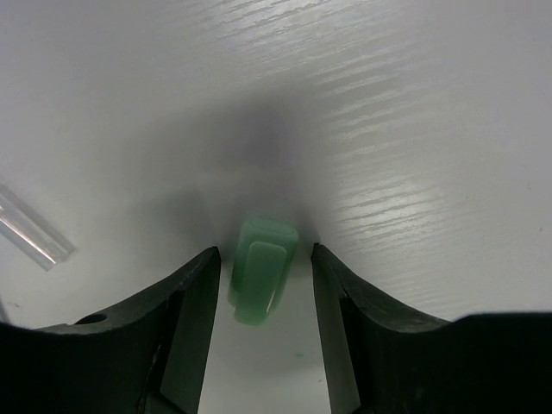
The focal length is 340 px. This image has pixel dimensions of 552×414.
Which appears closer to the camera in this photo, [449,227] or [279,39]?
[279,39]

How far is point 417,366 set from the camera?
46mm

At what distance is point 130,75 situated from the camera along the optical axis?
0.414 feet

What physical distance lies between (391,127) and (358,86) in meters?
0.021

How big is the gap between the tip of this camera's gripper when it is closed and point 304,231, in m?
0.019

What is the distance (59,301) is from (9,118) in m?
0.087

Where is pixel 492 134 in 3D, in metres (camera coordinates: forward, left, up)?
(0.135, -0.086, 0.030)

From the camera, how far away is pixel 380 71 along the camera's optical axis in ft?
0.413

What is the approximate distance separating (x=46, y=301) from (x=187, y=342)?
112 mm

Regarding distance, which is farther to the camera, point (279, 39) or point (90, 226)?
point (90, 226)

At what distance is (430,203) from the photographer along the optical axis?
5.74 inches

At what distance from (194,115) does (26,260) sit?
0.106m

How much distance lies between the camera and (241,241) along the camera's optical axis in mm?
142

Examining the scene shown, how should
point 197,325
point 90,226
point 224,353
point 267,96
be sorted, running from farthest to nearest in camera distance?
point 224,353 > point 90,226 > point 267,96 > point 197,325

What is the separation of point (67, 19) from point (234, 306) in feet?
0.418

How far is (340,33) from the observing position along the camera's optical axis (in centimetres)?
12.1

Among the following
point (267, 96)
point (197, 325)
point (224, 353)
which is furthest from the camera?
point (224, 353)

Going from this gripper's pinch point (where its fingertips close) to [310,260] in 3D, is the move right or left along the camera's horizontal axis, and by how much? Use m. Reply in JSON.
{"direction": "right", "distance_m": 0.020}

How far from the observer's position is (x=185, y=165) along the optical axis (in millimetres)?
139

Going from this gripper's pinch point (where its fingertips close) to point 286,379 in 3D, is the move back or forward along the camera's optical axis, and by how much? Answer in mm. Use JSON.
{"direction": "forward", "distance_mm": 35}

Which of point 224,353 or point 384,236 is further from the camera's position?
point 224,353

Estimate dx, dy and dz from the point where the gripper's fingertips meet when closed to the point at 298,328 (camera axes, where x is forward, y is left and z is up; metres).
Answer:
(0.022, -0.016, -0.040)

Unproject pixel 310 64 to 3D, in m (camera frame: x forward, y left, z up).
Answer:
(0.125, -0.012, 0.053)

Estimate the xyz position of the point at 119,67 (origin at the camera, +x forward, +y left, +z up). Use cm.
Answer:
(12.5, 5.9, 5.3)

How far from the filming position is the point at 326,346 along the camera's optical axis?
0.113m

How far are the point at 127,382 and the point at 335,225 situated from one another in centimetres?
10.6

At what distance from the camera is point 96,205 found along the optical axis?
14.6 cm
